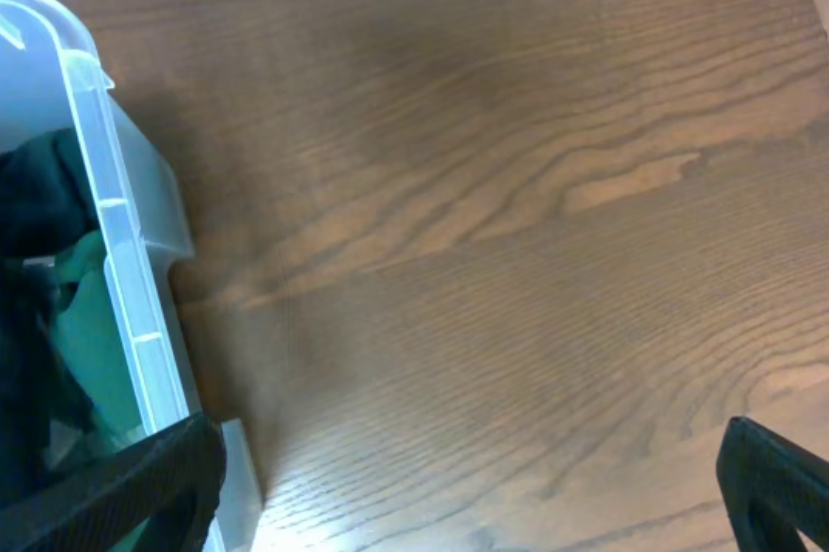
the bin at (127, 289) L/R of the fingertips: left
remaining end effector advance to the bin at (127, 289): 0.08m
